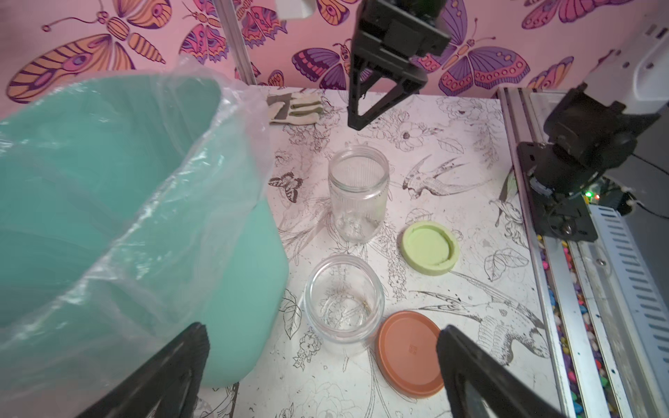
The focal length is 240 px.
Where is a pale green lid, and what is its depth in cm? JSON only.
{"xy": [430, 248], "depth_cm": 35.5}
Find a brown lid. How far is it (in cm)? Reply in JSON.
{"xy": [407, 334], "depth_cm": 28.2}
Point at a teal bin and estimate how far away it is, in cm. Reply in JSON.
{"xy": [140, 241], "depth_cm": 10.2}
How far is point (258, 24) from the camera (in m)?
0.65
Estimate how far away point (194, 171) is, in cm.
12.4
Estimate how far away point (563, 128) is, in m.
0.32
